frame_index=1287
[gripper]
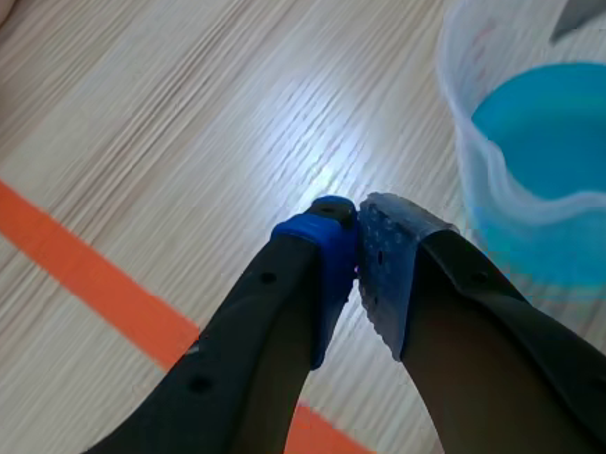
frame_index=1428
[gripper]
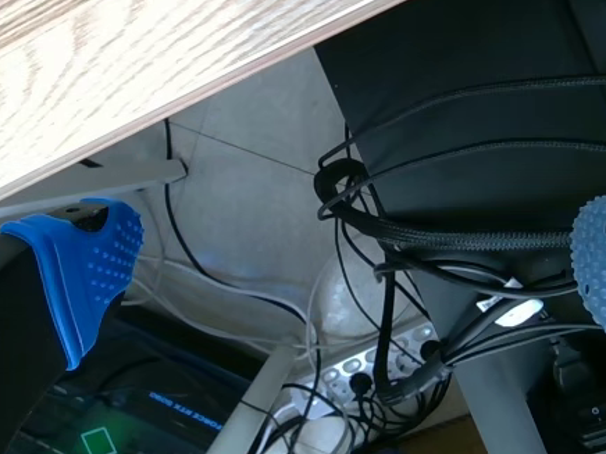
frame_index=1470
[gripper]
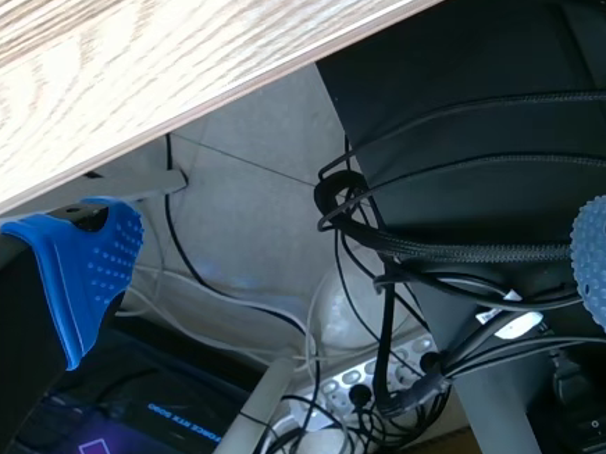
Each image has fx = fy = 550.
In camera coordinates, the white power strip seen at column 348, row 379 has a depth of eighty-three centimetres.
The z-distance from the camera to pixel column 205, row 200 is eighty-three centimetres.
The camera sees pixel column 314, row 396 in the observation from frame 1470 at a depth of eighty-four centimetres.
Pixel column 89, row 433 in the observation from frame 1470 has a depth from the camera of seventy-five centimetres.
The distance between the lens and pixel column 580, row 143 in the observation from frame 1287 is twenty centimetres.
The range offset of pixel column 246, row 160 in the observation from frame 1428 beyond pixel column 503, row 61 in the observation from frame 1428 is forty-eight centimetres.
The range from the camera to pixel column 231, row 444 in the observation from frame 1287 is six centimetres.
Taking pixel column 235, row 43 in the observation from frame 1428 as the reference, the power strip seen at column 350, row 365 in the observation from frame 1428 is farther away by sixty-eight centimetres.
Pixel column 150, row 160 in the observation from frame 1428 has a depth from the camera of eighty-four centimetres.
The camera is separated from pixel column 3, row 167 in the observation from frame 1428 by seventeen centimetres.
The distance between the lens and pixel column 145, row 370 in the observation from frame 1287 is twenty-two centimetres.
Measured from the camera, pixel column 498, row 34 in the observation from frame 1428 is thirty-three centimetres away.
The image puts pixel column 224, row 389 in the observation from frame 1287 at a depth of seven centimetres.
